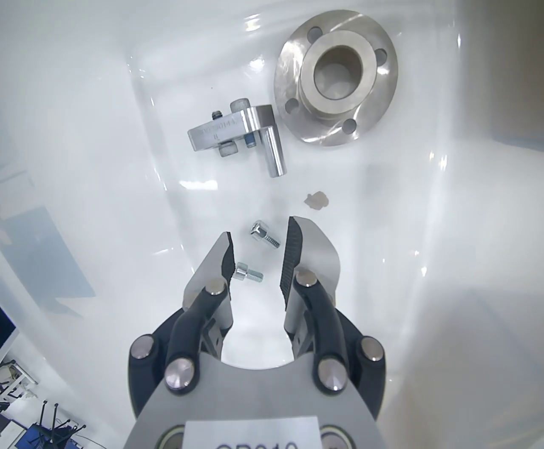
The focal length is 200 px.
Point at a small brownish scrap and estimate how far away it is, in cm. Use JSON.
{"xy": [315, 200], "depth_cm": 12.9}
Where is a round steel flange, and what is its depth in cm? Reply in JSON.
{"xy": [336, 78], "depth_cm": 9.6}
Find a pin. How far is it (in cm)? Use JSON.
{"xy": [243, 134], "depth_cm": 9.6}
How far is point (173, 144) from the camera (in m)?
0.131
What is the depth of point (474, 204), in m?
0.110
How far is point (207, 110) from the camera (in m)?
0.118
